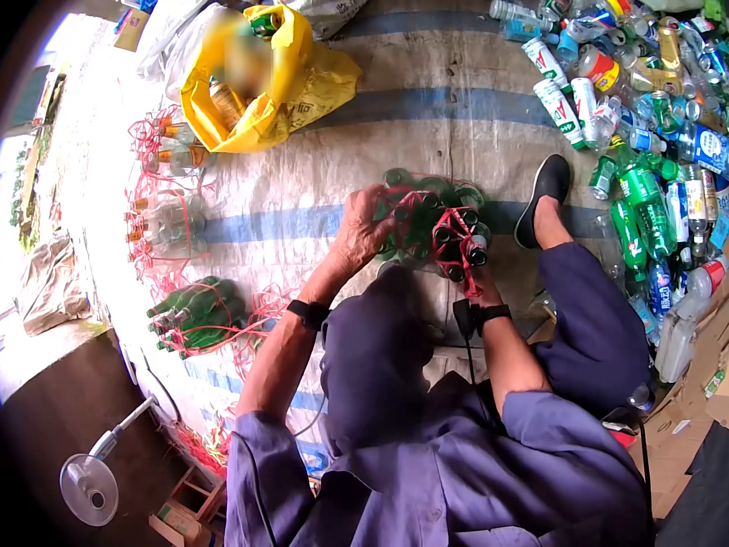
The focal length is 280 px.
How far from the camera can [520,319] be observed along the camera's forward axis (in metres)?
0.690

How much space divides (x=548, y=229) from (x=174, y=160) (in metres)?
0.991

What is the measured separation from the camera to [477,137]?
590mm

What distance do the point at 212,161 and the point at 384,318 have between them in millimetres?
839

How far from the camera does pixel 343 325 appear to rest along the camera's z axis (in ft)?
0.934

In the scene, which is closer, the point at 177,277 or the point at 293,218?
the point at 293,218

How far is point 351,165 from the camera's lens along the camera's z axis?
26.20 inches

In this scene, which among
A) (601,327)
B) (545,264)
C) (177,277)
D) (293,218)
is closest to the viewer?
(601,327)

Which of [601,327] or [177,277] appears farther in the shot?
[177,277]

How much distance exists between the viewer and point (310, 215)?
2.406ft

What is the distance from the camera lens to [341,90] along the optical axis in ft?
1.900

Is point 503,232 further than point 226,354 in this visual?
No

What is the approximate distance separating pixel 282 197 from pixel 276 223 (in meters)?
0.075

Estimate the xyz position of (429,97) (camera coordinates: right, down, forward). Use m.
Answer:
(0.145, -0.444, 0.592)

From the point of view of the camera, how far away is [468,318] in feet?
1.507

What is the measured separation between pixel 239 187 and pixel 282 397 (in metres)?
0.661

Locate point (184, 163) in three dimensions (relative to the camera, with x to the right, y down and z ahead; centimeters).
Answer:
(-55.4, -31.9, 67.1)

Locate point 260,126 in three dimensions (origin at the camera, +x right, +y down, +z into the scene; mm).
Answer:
(-221, -291, 484)

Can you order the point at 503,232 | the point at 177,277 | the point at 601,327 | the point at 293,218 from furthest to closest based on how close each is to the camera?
the point at 177,277 → the point at 293,218 → the point at 503,232 → the point at 601,327

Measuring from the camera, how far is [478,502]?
158 millimetres

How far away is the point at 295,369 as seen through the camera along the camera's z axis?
1.180ft

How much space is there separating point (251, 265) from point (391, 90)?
2.091 feet

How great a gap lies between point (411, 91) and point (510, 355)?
0.644 m
